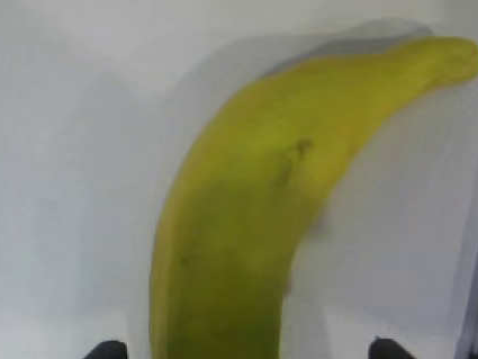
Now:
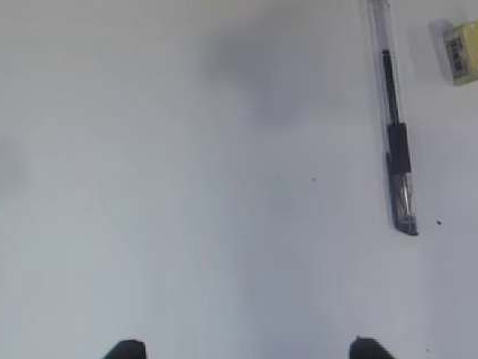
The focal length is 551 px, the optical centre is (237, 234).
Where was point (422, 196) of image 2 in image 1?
out of view
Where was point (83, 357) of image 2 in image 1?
out of view
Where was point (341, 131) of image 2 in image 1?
[377, 335]
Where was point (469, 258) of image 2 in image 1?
out of view
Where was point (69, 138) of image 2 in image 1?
out of view
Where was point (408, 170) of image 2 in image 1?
out of view
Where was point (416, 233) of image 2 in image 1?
out of view
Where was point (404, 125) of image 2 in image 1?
out of view
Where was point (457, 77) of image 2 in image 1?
out of view
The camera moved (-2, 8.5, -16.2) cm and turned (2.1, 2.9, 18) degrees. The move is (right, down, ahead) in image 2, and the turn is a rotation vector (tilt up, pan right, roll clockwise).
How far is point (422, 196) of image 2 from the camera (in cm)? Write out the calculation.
Match in image 1: out of view, so can't triangulate
Depth by eye ≈ 33.8 cm
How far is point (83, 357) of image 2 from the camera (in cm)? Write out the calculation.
Match in image 1: out of view, so can't triangulate
Depth by eye ≈ 31.2 cm
